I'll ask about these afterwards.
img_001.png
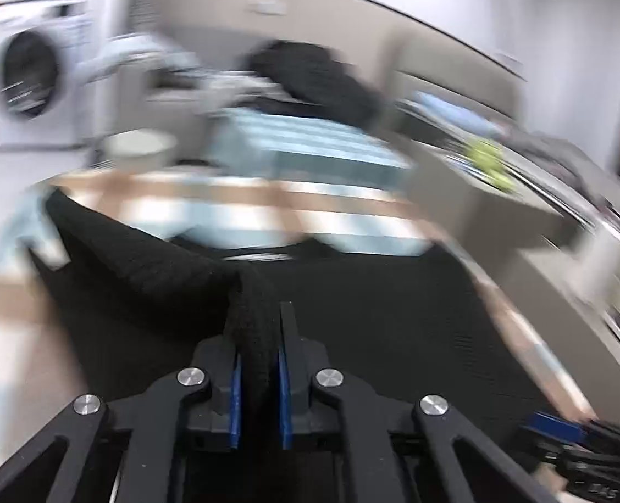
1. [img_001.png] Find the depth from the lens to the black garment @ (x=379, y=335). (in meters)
Roughly 0.35 meters from the viewpoint.
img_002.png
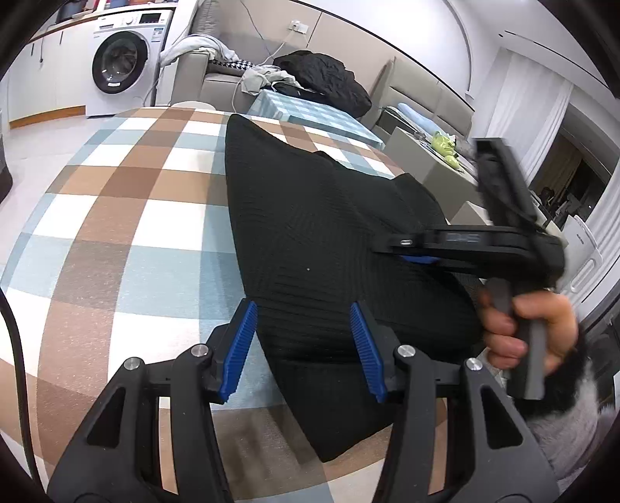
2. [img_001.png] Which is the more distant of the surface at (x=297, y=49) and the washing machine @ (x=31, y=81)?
The surface at (x=297, y=49) lies farther out.
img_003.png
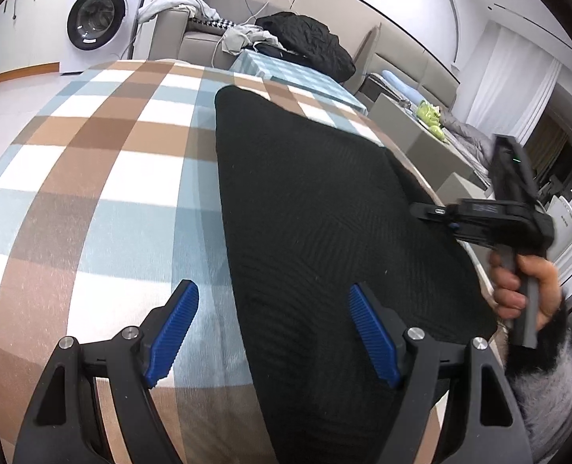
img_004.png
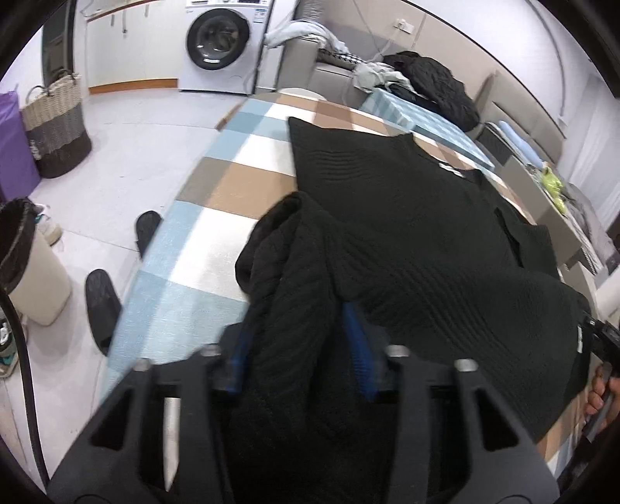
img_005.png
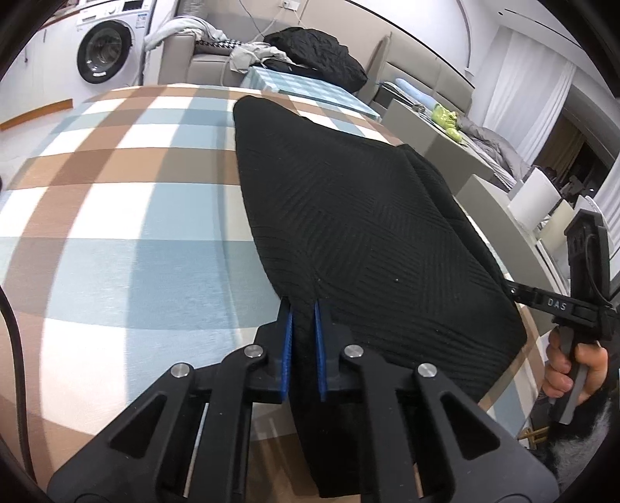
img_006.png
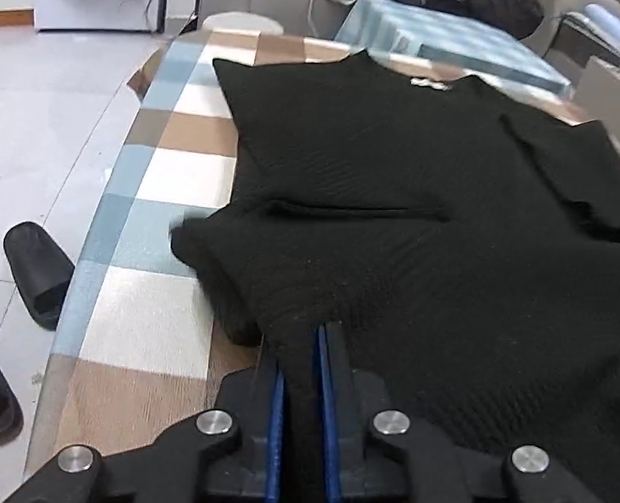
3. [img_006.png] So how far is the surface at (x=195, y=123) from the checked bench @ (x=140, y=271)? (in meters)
My estimate is 0.19 meters.
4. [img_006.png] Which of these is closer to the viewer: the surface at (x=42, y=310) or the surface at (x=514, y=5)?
The surface at (x=42, y=310), I think.
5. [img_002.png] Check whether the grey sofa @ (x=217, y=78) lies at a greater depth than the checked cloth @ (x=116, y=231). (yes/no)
Yes
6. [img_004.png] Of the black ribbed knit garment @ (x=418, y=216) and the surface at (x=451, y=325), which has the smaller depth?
Going with the surface at (x=451, y=325).
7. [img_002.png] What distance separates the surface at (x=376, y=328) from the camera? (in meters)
About 0.10 meters.
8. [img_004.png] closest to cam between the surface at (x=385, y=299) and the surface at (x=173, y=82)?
That's the surface at (x=385, y=299).
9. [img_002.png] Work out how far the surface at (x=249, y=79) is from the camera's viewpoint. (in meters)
It's roughly 1.37 meters from the lens.
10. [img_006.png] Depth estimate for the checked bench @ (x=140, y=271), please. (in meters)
0.27 meters, roughly.
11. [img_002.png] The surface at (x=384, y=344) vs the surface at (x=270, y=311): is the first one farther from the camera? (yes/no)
No
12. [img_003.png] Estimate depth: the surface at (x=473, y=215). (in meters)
Its depth is about 0.20 meters.
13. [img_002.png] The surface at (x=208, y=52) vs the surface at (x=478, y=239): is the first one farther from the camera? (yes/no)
Yes
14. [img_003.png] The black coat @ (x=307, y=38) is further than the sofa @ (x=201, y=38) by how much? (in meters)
by 0.32 meters
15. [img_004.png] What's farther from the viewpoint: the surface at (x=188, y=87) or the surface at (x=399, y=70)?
The farther one is the surface at (x=188, y=87).
